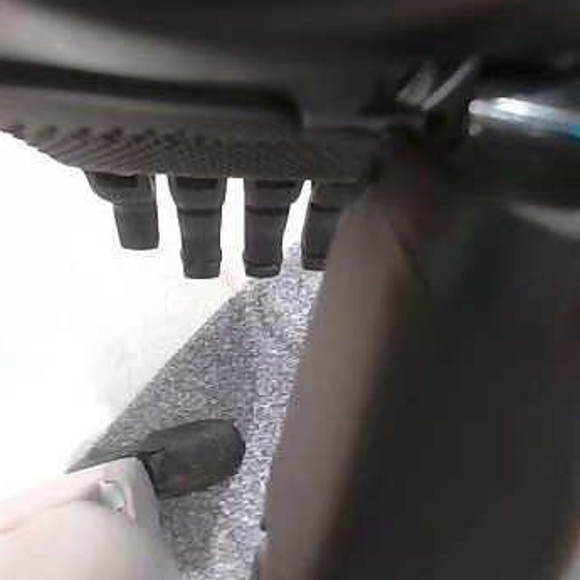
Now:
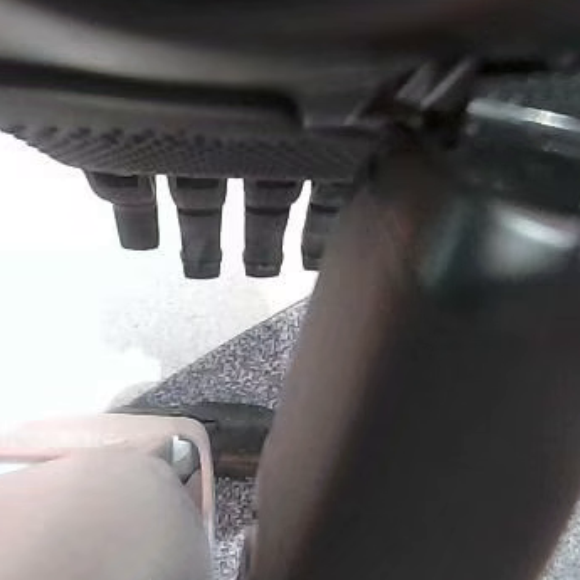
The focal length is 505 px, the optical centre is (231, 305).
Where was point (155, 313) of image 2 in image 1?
[87, 366]
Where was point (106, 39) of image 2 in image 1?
on the gripper
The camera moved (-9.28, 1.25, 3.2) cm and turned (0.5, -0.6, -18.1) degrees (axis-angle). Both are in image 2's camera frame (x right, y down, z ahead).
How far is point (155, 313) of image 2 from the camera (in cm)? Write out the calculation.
Match in image 1: (87, 366)
Lens distortion: small
Without the rotation = (87, 366) rotated by (-0.5, 0.6, 18.1) degrees = (80, 323)
Disparity in x = 80 − 155 = -75 px
Pixels from centre = 80 − 231 = -151 px
Depth = (focal length × move right − pixels from centre × move ahead) ÷ disparity = (505 × (-9.28) − (-151) × 3.2) ÷ (-75) = (-4686.4 − (-483.2)) ÷ (-75) = -4203.2 ÷ (-75) = 56.0 cm
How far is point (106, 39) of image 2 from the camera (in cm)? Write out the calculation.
Match in image 1: it moves with the camera, so can't triangulate
Depth by eye ≈ 5.6 cm
